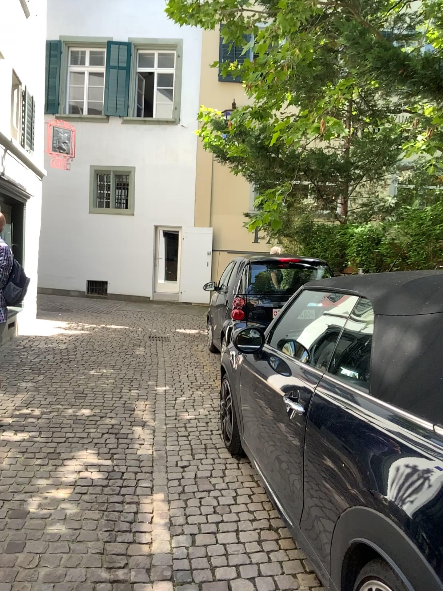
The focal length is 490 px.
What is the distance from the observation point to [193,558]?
7.79 feet

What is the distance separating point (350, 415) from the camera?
1.67m

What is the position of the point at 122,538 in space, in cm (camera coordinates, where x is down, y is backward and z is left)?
(126, -253, 52)

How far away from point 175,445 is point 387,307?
2472 millimetres

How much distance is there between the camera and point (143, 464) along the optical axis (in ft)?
11.3

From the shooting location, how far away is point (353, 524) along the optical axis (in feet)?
4.97

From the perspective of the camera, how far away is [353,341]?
186 cm

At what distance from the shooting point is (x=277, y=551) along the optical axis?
8.00 feet

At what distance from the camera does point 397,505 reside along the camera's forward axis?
4.35 feet

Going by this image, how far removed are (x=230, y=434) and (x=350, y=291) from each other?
216 cm

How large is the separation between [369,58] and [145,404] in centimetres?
376

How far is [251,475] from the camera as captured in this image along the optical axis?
10.8ft

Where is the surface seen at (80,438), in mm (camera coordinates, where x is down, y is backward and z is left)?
(1125, -3816, 1101)

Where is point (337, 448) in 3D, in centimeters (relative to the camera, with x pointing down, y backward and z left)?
(53, -168, -39)

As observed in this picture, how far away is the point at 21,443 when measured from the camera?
366 cm

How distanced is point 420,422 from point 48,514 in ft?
7.10

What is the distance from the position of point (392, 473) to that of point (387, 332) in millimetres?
536
